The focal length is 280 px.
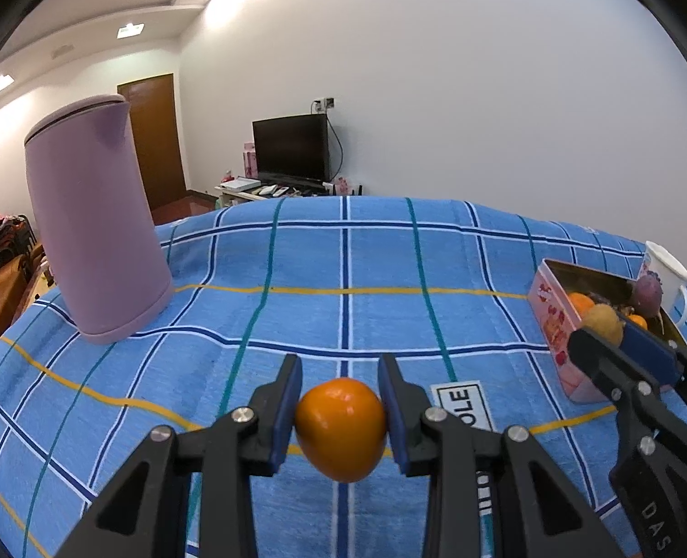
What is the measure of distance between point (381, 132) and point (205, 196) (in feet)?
9.651

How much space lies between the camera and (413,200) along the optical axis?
1.069ft

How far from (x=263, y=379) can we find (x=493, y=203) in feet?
4.351

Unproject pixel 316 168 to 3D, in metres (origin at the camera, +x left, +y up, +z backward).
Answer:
(0.166, 0.694, -1.648)

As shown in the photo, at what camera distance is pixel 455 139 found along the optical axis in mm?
1151

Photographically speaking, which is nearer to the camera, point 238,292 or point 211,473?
point 211,473

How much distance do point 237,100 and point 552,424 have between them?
2.916 m

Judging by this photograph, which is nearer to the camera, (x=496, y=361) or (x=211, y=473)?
(x=211, y=473)

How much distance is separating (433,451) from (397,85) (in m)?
1.593

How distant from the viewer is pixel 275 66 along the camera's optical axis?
165.3cm

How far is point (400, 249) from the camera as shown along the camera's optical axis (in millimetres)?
291

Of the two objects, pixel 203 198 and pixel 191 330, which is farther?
pixel 203 198

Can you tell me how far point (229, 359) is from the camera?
190 millimetres

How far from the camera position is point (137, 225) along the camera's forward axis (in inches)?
8.27

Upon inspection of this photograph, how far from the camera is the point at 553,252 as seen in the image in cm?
28.4

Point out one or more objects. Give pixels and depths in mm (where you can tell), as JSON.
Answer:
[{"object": "white label", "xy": [465, 403], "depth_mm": 159}, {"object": "orange fruit", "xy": [340, 428], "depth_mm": 81}, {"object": "table", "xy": [347, 263], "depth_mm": 285}, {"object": "tall lilac kettle", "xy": [96, 222]}]

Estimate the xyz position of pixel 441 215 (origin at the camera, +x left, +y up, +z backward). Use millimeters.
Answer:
(-116, 76, -309)

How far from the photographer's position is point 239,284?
277 millimetres
